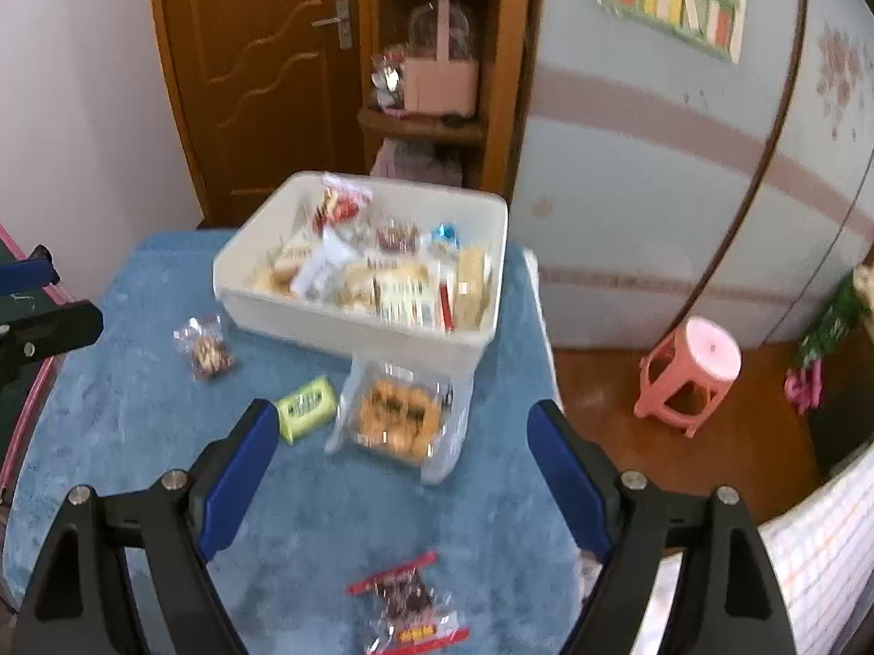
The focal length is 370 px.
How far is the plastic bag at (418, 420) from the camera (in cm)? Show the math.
Real span ≈ 12.2 cm
Opposite edges: (340, 397), (465, 434)
Apparent span = √((465 - 340)² + (434 - 397)²) = 130 px
Distance from the camera = focal length · real span / apparent span = 370 · 12.2 / 130 = 34.7 cm
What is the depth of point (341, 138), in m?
1.356
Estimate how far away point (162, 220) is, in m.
1.313
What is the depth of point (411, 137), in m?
0.773
